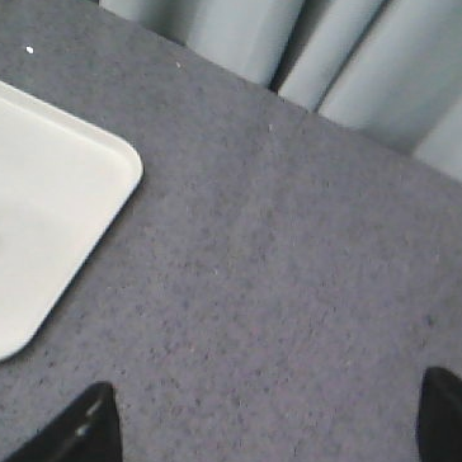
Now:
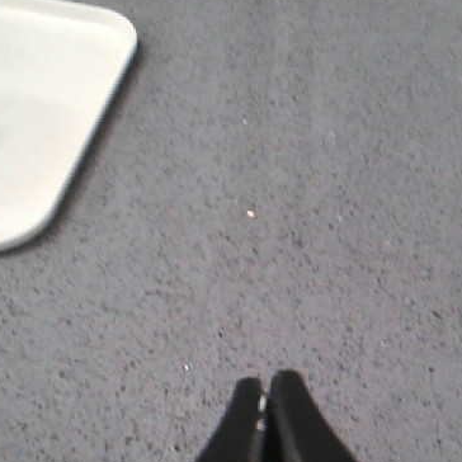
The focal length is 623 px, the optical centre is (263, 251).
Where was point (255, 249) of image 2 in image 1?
[199, 400]
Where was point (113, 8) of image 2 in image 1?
[126, 130]
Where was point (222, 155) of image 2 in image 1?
[190, 301]
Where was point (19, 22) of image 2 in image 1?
[40, 128]
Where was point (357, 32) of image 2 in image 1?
[330, 201]
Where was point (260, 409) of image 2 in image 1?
on the gripper
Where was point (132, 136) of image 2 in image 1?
[116, 266]
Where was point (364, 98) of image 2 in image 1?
[322, 268]
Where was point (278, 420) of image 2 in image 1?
on the gripper
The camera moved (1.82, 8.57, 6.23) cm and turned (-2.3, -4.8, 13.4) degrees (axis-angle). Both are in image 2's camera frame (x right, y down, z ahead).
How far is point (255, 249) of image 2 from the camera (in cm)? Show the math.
In image 1: (199, 400)
Lens distortion: small
Without the rotation = (199, 400) rotated by (2.3, 4.8, -13.4) degrees = (284, 378)
Shift in y = 378 - 249 = 129 px
Pixels from centre = 378 - 251 = 127 px
Depth = (focal length · move down - pixels from centre · move ahead) / shift = (623 · 8.57 - 127 · 6.23) / 129 = (5339.11 - 791.21) / 129 = 4547.9 / 129 = 35.3 cm
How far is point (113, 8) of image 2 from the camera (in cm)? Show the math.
In image 1: (126, 130)
Lens distortion: small
Without the rotation = (126, 130) rotated by (2.3, 4.8, -13.4) degrees = (152, 135)
Shift in y = 135 - 8 = 127 px
Pixels from centre = 135 - 251 = -116 px
Depth = (focal length · move down - pixels from centre · move ahead) / shift = (623 · 8.57 - (-116) · 6.23) / 127 = (5339.11 - (-722.68)) / 127 = 6061.79 / 127 = 47.7 cm
